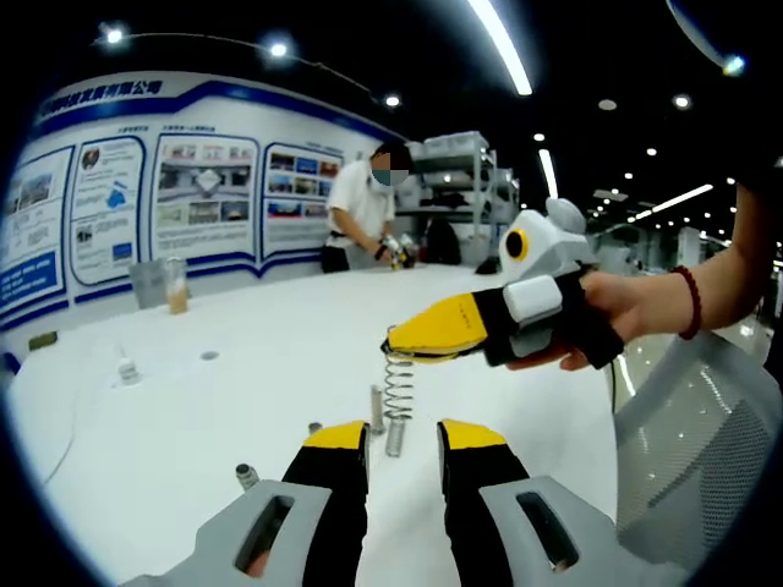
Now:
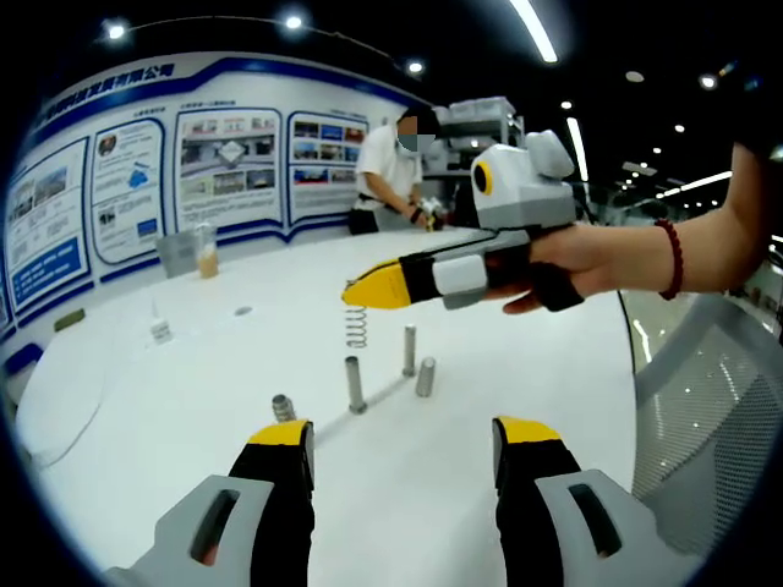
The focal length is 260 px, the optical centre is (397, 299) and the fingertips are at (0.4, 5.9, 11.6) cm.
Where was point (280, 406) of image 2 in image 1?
[245, 476]
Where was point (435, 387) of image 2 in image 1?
[405, 447]
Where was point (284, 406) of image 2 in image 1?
[248, 476]
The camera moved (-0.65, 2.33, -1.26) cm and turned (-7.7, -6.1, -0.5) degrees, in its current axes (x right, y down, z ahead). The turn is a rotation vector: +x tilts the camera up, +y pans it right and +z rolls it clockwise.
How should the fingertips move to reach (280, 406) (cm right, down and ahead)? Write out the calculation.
In image 1: (245, 476)
Lens distortion: too large to triangulate
Estimated depth ≈ 15.5 cm
Right of the camera ≈ -8.1 cm
Down from the camera ≈ 7.4 cm
From the fingertips = (right, down, depth) - fingertips = (-8.1, 7.4, 15.5) - (0.4, 5.9, 11.6) = (-8.5, 1.5, 3.9) cm
Would the fingertips close on that exact spot? no
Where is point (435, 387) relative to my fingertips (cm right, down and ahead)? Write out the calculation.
In image 1: (405, 447)
Lens distortion: too large to triangulate
Estimated depth ≈ 25.7 cm
Right of the camera ≈ 3.9 cm
Down from the camera ≈ 9.2 cm
From the fingertips = (right, down, depth) - fingertips = (3.9, 9.2, 25.7) - (0.4, 5.9, 11.6) = (3.5, 3.3, 14.1) cm
Would the fingertips close on that exact spot? no
